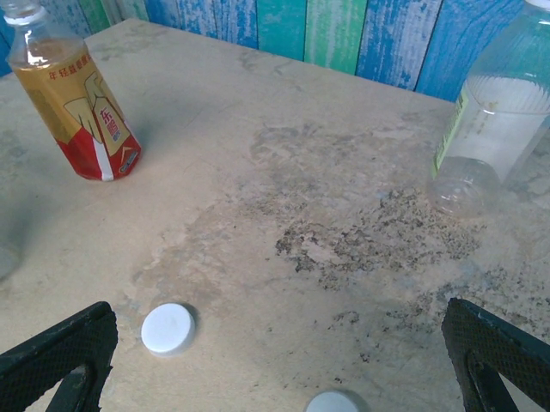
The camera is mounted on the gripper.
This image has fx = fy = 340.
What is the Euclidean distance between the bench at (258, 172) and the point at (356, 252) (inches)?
about 5.7 in
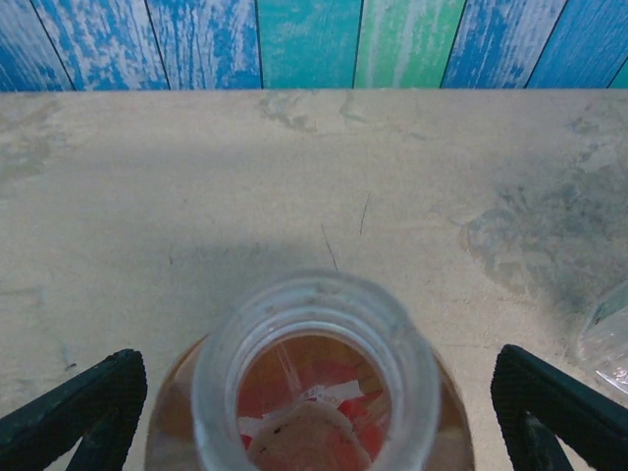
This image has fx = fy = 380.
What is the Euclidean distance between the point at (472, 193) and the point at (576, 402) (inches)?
about 10.2 in
